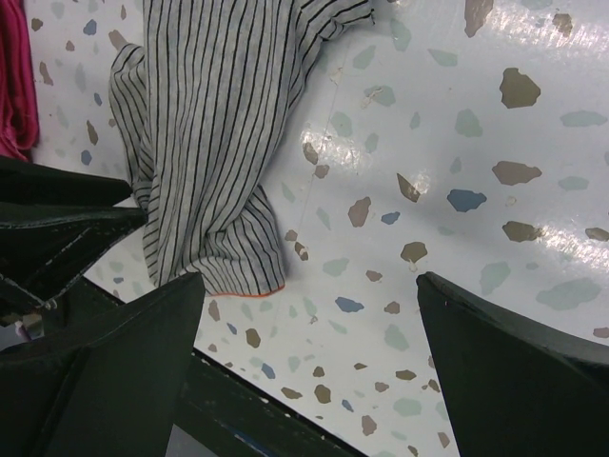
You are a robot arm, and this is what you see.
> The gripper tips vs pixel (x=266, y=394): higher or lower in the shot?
higher
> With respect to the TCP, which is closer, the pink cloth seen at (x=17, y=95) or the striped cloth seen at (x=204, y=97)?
striped cloth
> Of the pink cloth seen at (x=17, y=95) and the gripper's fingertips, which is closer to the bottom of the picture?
the gripper's fingertips
